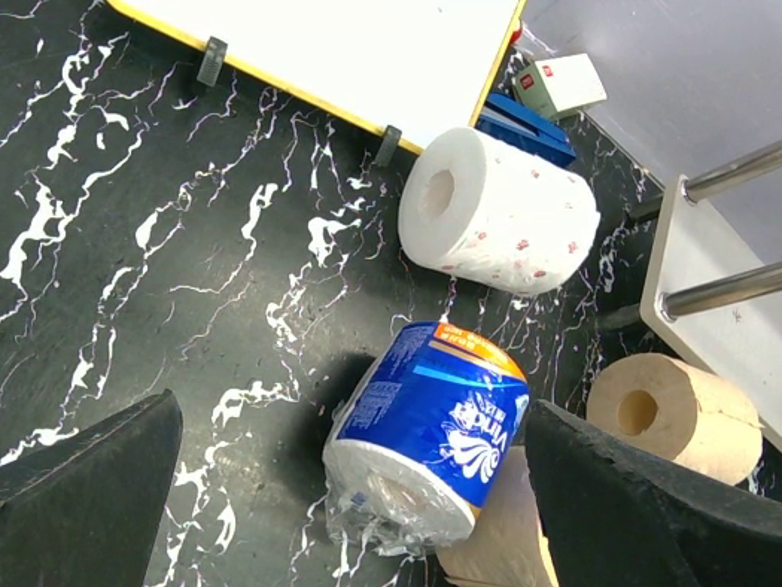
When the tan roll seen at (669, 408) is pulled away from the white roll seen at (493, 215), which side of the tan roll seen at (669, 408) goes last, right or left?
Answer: Left
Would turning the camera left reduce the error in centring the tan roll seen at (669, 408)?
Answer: No
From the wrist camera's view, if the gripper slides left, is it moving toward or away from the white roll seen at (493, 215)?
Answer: Away from
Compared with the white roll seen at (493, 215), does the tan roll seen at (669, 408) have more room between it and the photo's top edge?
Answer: Yes
